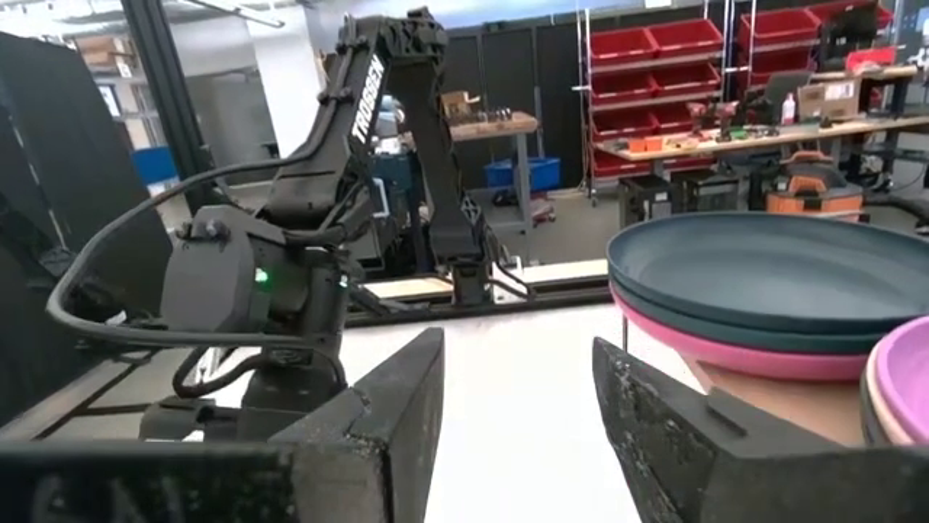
Prompt: Determine the displacement, expressed in the gripper frame, that brings the fingertips to the salmon pink plate located at (726, 353). In cm, please. Leave out the unit. Count right and up and forward as positive.
Response: 12.4, -7.3, 11.4

Prompt: So is the dark teal plate located at (768, 276) left of the fingers, or right of them?
Response: right

Prompt: What is the depth gap between the gripper fingertips and the dark teal plate located at (768, 276), along the approach direction only? In cm, please. Leave out the unit.
Response: 22.5

